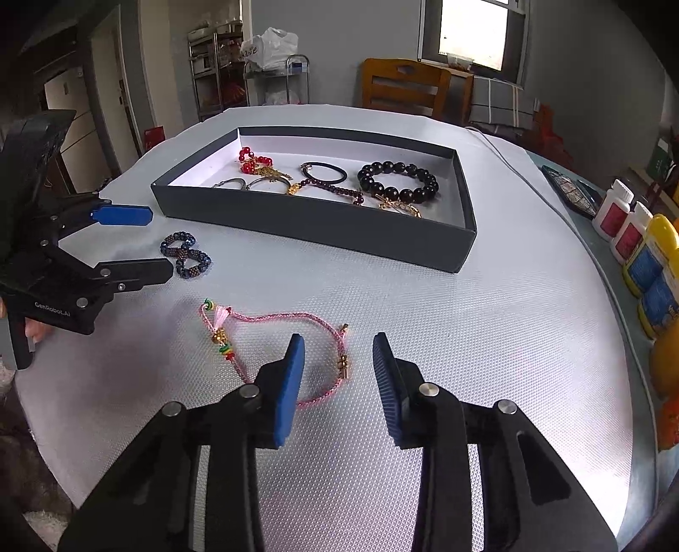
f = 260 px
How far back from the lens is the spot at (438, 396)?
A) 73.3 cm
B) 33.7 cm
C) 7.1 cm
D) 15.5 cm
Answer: C
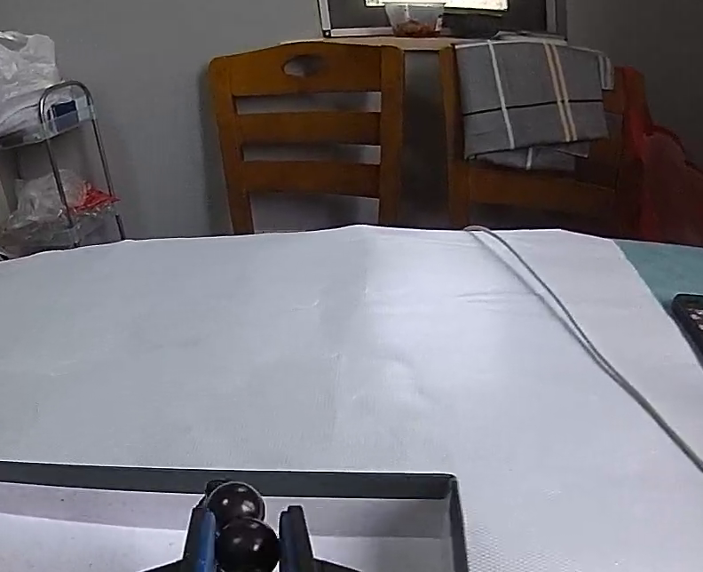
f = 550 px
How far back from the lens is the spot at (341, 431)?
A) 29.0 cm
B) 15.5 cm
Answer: A
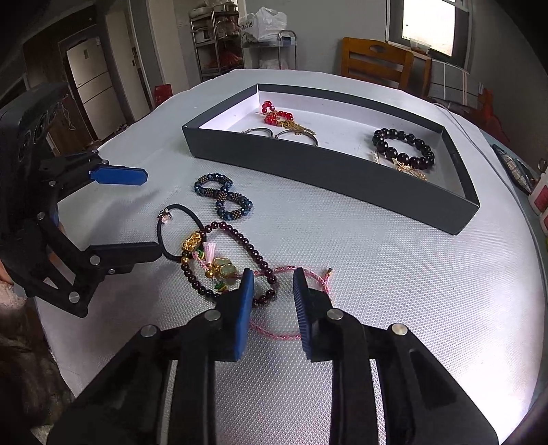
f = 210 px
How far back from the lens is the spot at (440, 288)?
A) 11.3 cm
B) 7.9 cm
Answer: A
